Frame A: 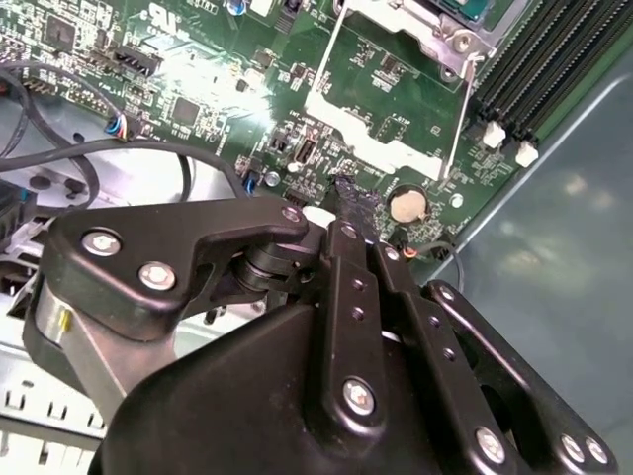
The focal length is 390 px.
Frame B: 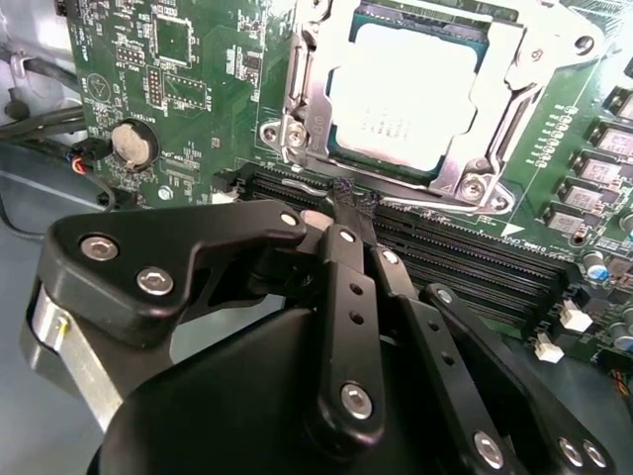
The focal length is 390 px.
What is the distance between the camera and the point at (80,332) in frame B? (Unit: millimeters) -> around 67 millimeters
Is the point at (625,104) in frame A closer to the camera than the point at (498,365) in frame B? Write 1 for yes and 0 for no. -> 0
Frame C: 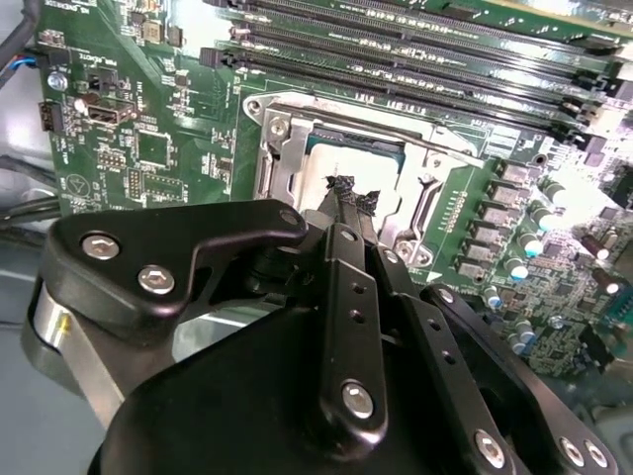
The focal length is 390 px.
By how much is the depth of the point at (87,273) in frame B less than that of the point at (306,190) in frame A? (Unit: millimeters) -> 147 millimeters
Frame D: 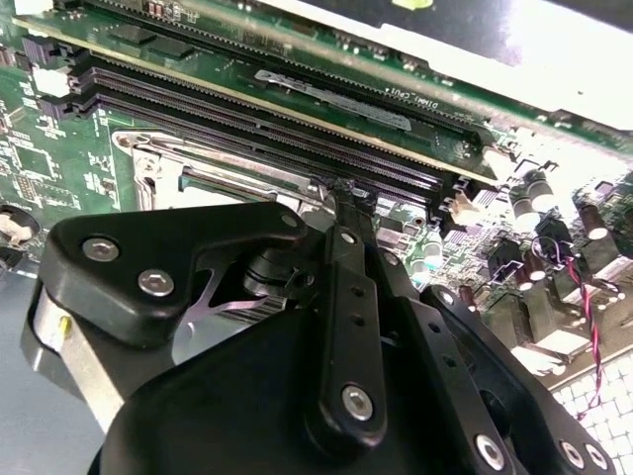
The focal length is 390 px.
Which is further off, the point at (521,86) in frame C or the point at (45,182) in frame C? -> the point at (45,182) in frame C
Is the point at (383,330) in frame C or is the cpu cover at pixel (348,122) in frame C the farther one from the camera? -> the cpu cover at pixel (348,122) in frame C
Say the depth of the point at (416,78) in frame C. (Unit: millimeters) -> around 155 millimeters
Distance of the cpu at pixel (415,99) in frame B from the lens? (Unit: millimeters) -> around 130 millimeters
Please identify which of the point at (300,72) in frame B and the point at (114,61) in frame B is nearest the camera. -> the point at (300,72) in frame B
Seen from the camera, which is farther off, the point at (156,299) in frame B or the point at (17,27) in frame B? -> the point at (17,27) in frame B
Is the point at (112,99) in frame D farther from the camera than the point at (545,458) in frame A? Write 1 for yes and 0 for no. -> 1
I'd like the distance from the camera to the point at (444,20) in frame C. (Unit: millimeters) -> around 144 millimeters
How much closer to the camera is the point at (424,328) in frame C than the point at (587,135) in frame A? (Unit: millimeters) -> 87 millimeters
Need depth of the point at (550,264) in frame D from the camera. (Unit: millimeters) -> around 163 millimeters
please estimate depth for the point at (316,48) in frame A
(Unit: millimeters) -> around 171 millimeters
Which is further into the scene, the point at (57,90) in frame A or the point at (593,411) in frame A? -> the point at (57,90) in frame A
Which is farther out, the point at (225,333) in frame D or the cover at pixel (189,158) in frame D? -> the point at (225,333) in frame D
